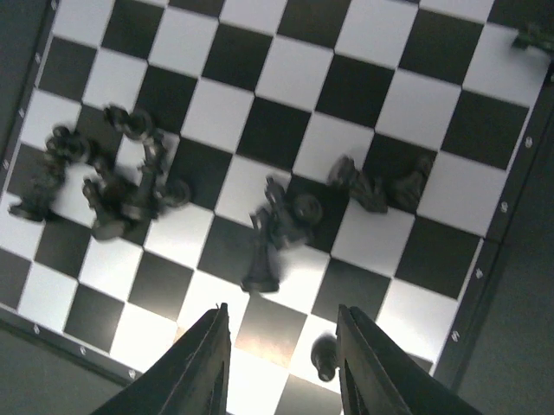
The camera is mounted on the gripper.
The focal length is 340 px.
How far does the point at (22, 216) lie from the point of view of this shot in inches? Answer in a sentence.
I'd estimate 7.0 inches.
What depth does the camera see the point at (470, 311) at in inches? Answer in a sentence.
It's roughly 6.2 inches from the lens.
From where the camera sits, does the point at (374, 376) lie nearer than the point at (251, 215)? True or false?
true
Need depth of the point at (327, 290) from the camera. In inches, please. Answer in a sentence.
The camera is 6.6 inches from the point at (327, 290).
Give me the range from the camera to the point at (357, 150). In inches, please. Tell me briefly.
6.5 inches from the camera.
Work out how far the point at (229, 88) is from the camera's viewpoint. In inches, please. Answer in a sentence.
The camera is 6.9 inches from the point at (229, 88).
